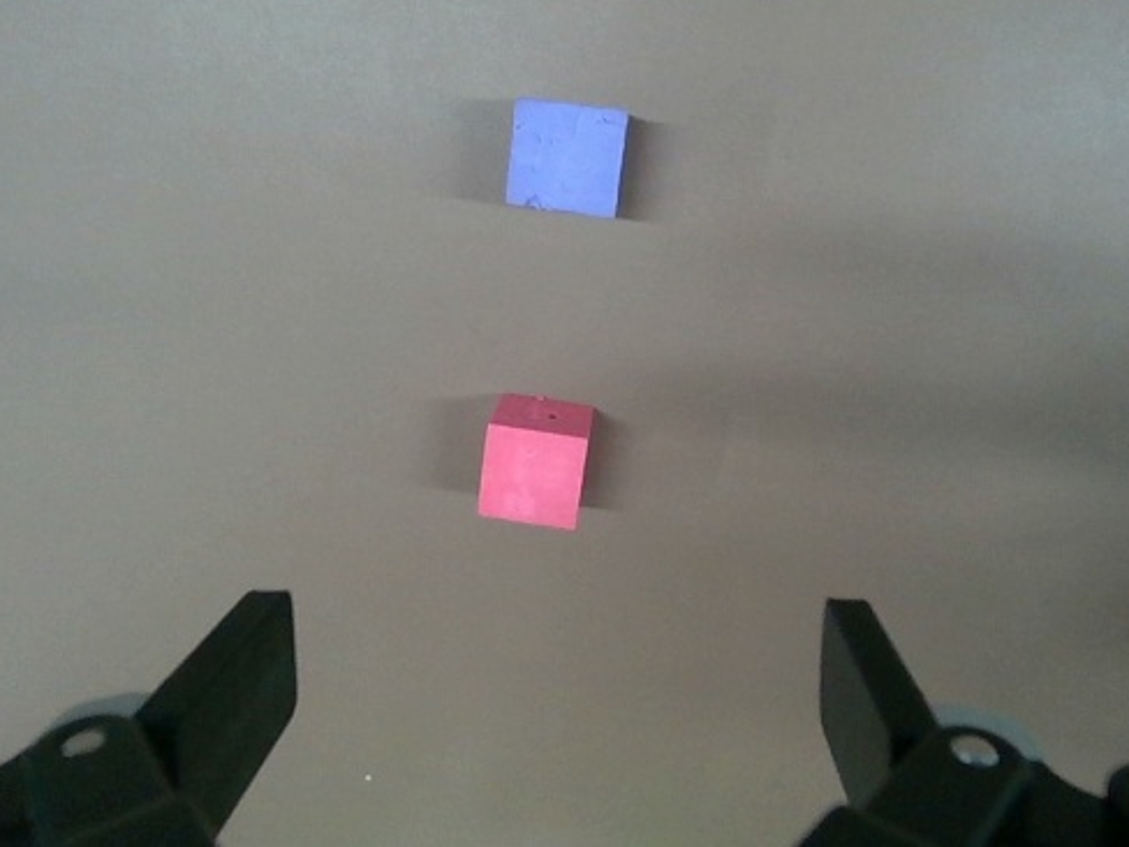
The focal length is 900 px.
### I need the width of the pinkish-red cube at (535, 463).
Approx. 6.3cm.

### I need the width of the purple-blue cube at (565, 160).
Approx. 6.4cm.

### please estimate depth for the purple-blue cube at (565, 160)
Approx. 49.1cm.

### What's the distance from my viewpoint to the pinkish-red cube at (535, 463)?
Approx. 52.9cm.

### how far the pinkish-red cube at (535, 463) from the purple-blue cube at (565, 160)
Approx. 17.8cm.

